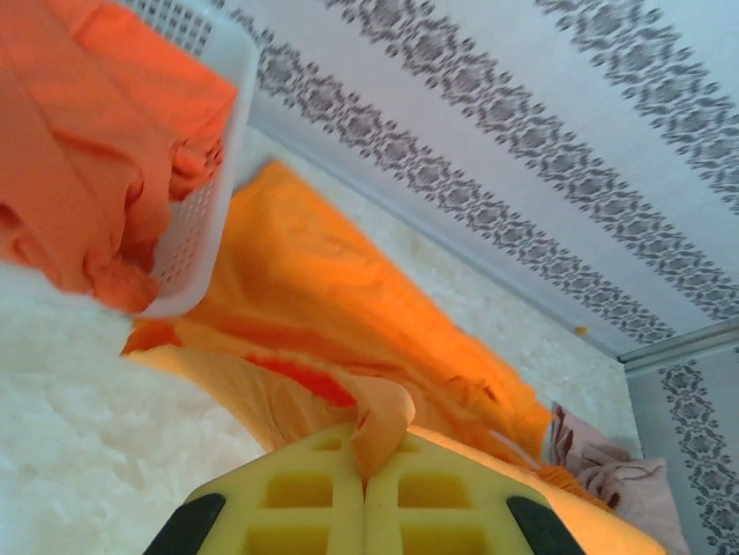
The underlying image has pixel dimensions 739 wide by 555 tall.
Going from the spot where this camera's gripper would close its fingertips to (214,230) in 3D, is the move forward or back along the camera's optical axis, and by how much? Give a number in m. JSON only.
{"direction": "forward", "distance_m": 0.256}

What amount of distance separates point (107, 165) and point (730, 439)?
3.209 ft

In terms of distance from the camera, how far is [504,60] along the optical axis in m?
0.499

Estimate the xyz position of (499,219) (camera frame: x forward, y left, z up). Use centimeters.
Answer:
(69.0, -20.9, 9.4)

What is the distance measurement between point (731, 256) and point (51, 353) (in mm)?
885

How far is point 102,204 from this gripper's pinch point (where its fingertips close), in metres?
0.203

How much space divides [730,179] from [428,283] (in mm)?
413

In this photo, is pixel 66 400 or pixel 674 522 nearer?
pixel 66 400

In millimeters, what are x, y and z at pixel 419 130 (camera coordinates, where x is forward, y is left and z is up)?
(582, -74, 194)

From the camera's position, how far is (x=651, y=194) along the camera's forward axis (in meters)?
0.619

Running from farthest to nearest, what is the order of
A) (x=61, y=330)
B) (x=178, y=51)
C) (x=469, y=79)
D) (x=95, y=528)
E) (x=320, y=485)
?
(x=469, y=79)
(x=178, y=51)
(x=61, y=330)
(x=95, y=528)
(x=320, y=485)

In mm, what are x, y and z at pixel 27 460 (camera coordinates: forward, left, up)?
(308, 229, -123)

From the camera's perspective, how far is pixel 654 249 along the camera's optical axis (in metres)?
0.701

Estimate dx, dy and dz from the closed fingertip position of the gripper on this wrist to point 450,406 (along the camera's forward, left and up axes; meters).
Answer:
(0.437, -0.103, -0.112)

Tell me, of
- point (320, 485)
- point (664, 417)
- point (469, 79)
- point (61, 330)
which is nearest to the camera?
point (320, 485)

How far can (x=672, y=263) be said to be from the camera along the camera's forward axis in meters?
0.720

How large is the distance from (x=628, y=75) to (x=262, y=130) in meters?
0.432

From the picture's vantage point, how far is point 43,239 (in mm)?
216

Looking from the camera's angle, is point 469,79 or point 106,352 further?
point 469,79

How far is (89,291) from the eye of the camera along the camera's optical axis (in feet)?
0.805

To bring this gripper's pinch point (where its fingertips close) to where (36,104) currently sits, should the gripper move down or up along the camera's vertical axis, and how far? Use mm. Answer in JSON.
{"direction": "up", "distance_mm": 138}

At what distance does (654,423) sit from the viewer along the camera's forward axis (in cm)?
86.7

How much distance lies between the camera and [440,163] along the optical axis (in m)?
0.621

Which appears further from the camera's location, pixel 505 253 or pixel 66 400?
pixel 505 253

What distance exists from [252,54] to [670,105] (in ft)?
1.549

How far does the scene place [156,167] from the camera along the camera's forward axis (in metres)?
0.265

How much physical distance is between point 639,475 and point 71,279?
740 millimetres
